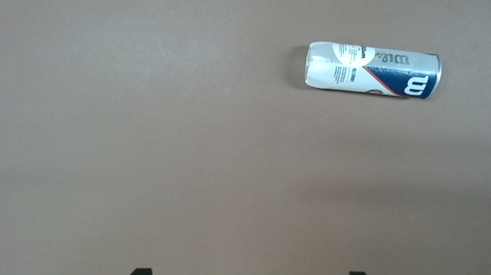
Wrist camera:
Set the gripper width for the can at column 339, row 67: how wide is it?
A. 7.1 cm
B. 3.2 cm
A
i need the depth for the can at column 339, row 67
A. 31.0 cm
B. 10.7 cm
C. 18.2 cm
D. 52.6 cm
D
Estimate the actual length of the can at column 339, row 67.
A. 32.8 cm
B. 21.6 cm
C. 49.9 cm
B
